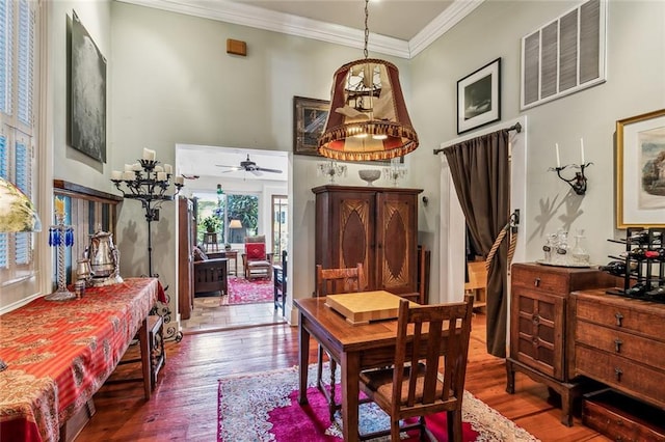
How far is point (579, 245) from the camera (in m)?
2.373
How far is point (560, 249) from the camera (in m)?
2.389
